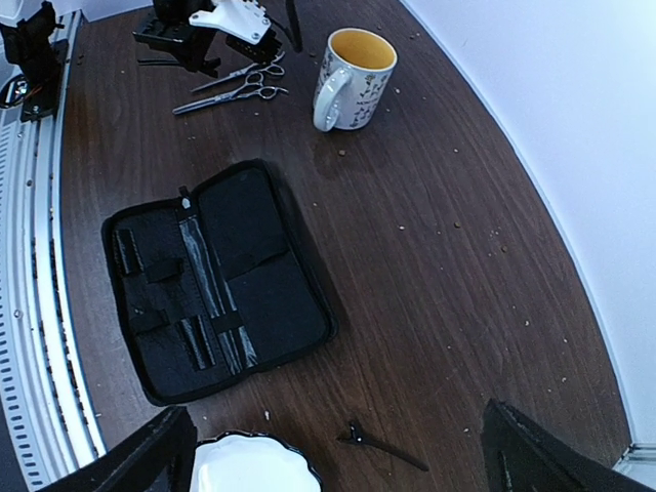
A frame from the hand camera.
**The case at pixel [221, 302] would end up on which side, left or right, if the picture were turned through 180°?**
Right

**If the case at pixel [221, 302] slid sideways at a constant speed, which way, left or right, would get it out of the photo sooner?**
Left

